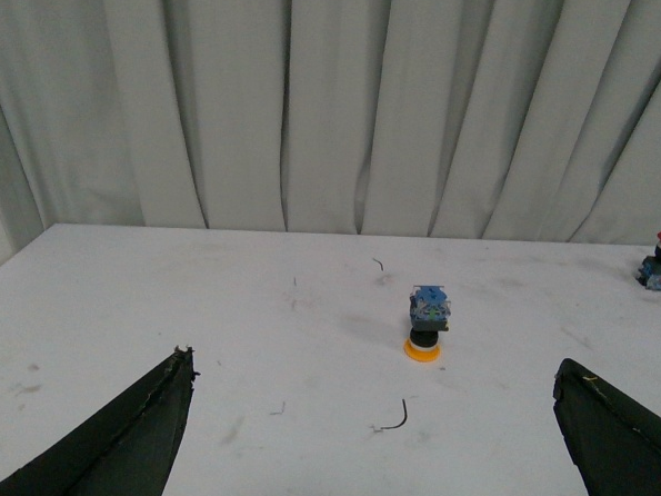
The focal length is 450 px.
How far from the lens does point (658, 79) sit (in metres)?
0.557

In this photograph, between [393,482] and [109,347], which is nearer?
[393,482]

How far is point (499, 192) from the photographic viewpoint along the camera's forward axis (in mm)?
654

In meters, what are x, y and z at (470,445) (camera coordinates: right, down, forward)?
(0.121, 0.170, 0.375)

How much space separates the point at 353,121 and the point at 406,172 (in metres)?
0.105

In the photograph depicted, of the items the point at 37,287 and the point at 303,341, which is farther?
the point at 37,287

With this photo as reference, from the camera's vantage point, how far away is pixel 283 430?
0.380 meters

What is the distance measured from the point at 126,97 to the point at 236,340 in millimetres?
351

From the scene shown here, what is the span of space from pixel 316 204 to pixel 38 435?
17.21 inches

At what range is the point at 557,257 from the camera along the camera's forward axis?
0.668 metres

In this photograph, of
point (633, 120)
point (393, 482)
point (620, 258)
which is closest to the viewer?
point (393, 482)

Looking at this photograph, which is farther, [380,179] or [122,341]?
[380,179]

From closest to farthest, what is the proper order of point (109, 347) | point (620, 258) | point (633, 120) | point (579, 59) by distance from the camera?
1. point (109, 347)
2. point (579, 59)
3. point (633, 120)
4. point (620, 258)

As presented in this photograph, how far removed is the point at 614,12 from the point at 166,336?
2.014ft

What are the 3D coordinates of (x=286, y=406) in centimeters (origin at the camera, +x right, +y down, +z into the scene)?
(-4.1, 14.6, 40.5)

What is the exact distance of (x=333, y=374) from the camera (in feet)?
1.452

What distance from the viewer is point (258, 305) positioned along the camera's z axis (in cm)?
53.9

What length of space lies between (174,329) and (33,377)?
0.456ft

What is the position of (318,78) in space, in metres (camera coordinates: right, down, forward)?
(-0.015, -0.212, 0.560)

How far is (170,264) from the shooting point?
1.997 ft

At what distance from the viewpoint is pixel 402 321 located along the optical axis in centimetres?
52.1

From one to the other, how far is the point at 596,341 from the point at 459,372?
181 mm

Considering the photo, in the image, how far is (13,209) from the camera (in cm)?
63.3
